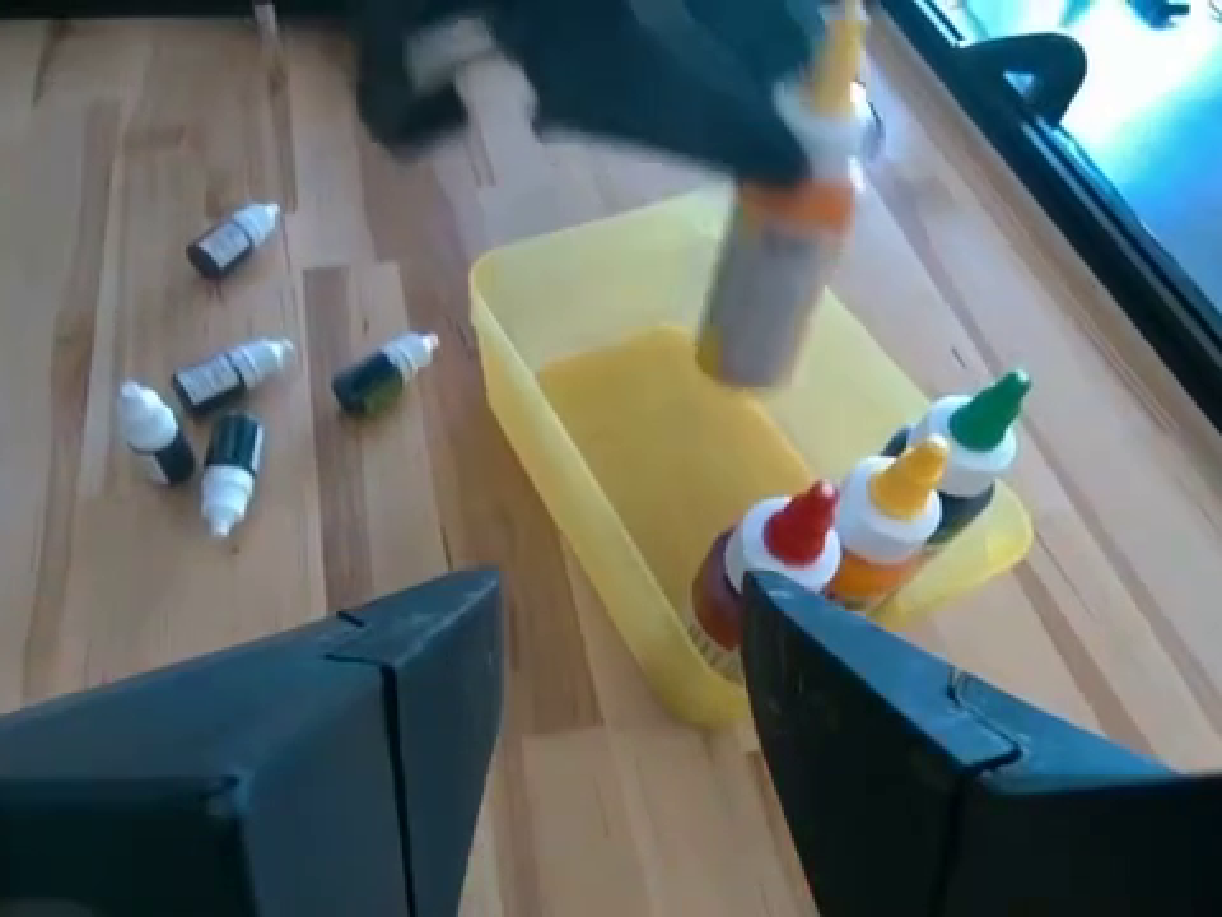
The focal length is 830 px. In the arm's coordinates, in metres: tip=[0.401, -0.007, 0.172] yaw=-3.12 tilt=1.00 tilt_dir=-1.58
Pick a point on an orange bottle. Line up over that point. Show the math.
Orange bottle: at (887, 518)
Where the gripper would land: (562, 868)
Gap right in the picture: about 0.084 m
Gap up in the picture: about 0.070 m
Picture right, in the arm's axes = (cos(yaw), sin(yaw)) = (cos(-3.12), sin(-3.12)) = (-1.000, -0.022)
Picture up, in the arm's axes = (-sin(yaw), cos(yaw)) = (0.022, -1.000)
Move = gap right * picture right + gap up * picture up = 0.084 * (-1.000, -0.022) + 0.070 * (0.022, -1.000) = (-0.082, -0.072) m
New position = tip + move = (0.401, -0.007) + (-0.082, -0.072) = (0.319, -0.079) m
Distance to move = sqrt((-0.082)^2 + (-0.072)^2) = 0.109 m
Already lined up (within 0.02 m)? 0.109 >= 0.02, so no
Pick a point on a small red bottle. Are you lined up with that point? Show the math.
Small red bottle: at (785, 543)
Where the gripper would land: (562, 868)
Gap right in the picture: about 0.054 m
Gap up in the picture: about 0.061 m
Picture right, in the arm's axes = (cos(yaw), sin(yaw)) = (cos(-3.12), sin(-3.12)) = (-1.000, -0.022)
Picture up, in the arm's axes = (-sin(yaw), cos(yaw)) = (0.022, -1.000)
Move = gap right * picture right + gap up * picture up = 0.054 * (-1.000, -0.022) + 0.061 * (0.022, -1.000) = (-0.053, -0.062) m
New position = tip + move = (0.401, -0.007) + (-0.053, -0.062) = (0.348, -0.069) m
Distance to move = sqrt((-0.053)^2 + (-0.062)^2) = 0.082 m
Lined up (within 0.02 m)? 0.082 >= 0.02, so no
